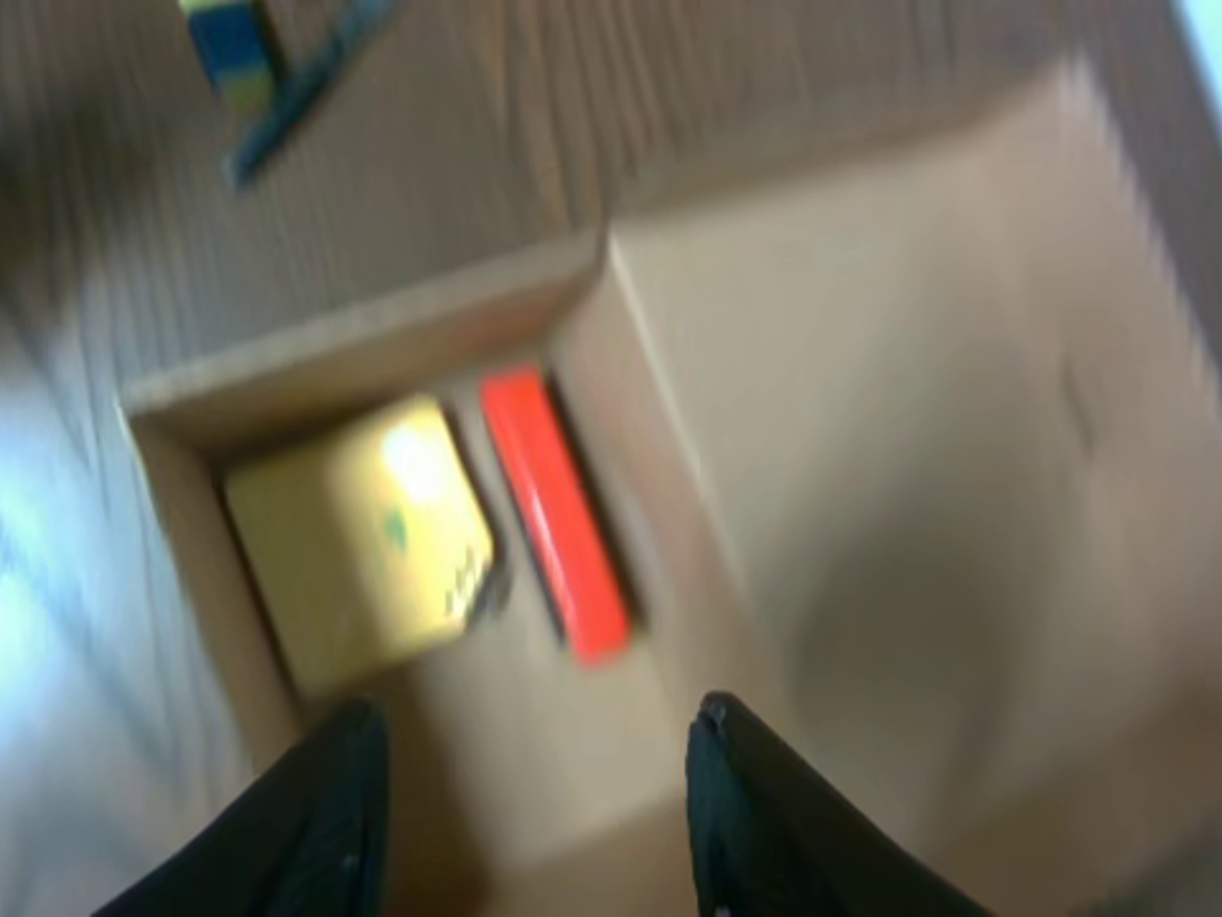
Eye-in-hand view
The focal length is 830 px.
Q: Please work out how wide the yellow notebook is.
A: 3.2 inches
